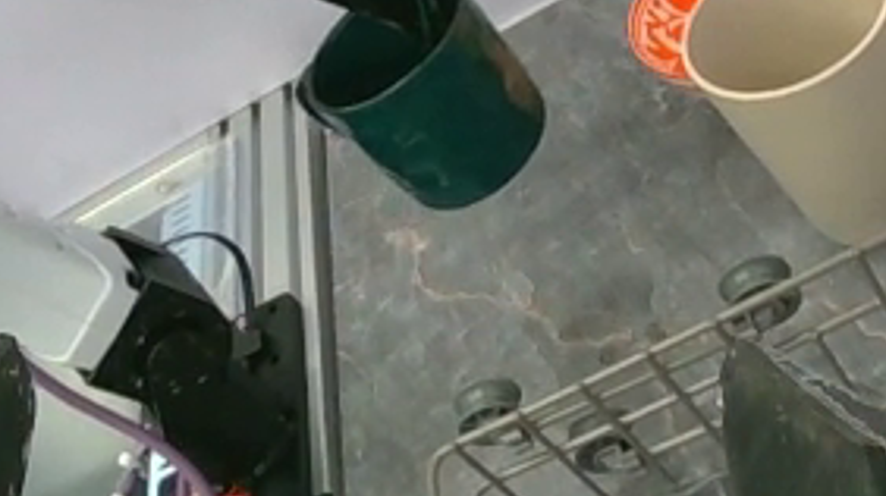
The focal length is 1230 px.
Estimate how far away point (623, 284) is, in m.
0.632
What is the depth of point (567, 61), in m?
0.761
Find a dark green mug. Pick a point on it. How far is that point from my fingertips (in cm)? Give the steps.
Where the fingertips would meet: at (375, 378), depth ~ 14.9 cm
Dark green mug: at (441, 111), depth ~ 54.7 cm
Ahead = object depth - fingertip depth = 54.7 - 14.9 = 39.8 cm
Right of the fingertips ~ 2.4 cm
Down from the fingertips ~ -6.3 cm
Straight-line distance = sqrt(ahead**2 + right**2 + down**2) = sqrt(39.8**2 + 2.4**2 + (-6.3)**2) = 40.4 cm
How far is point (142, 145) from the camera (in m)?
0.958
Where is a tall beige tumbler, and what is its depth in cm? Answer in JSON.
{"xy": [796, 48], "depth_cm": 54.9}
